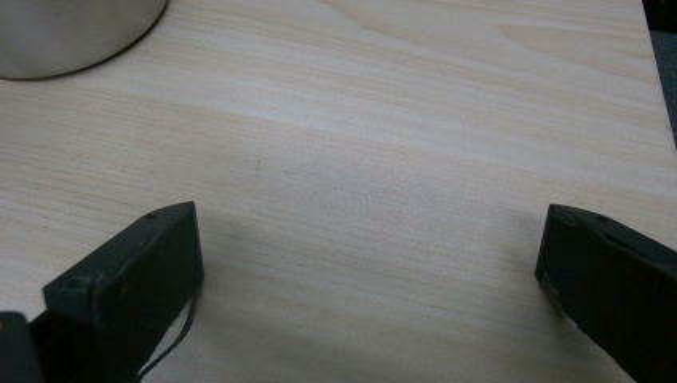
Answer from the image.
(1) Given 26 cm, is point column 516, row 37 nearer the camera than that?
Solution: Yes
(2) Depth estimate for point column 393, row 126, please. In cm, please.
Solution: 12 cm
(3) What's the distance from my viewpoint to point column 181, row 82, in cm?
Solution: 13 cm
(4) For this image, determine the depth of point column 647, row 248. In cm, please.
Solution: 6 cm
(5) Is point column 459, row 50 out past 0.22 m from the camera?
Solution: No
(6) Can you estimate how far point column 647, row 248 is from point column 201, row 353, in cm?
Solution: 10 cm
